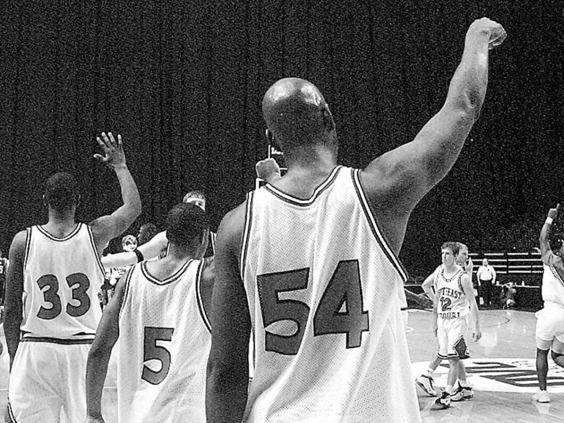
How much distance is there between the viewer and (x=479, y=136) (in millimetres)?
27631

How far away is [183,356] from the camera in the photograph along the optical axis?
3.13m

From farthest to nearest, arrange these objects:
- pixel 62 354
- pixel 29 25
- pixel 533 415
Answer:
1. pixel 29 25
2. pixel 533 415
3. pixel 62 354

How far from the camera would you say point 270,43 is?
74.6 feet

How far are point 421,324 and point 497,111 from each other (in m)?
11.7

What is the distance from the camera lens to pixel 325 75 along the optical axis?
76.5 feet

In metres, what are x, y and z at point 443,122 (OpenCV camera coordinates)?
(0.37, -0.20, 1.91)

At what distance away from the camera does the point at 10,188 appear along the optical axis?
813 inches

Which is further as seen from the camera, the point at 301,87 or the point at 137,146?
the point at 137,146

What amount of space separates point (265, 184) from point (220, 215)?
20361 mm

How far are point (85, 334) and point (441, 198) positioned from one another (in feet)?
78.1

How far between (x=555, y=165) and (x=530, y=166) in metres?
0.93

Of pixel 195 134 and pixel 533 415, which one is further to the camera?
pixel 195 134

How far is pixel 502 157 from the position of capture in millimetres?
27905

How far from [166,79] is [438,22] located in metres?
8.44

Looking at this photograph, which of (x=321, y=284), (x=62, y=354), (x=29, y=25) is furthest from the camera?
(x=29, y=25)

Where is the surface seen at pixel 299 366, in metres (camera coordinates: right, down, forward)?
(0.04, 0.36, 1.91)

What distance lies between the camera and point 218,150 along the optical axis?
22519mm

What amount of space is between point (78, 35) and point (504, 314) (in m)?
12.8

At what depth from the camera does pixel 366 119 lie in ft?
80.2

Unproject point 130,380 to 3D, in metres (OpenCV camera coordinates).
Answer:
(-0.59, 0.66, 3.21)

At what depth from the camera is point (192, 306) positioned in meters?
3.16

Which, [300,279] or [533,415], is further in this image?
[533,415]
